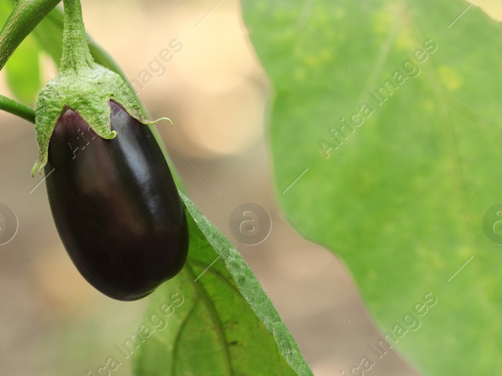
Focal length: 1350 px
**Width of the eggplant at (115,204) please. Answer in centimeters.**
4.6cm.

**what's the real distance the eggplant at (115,204) to the green calyx at (81,87)
Answer in centimeters.**
5.0cm.

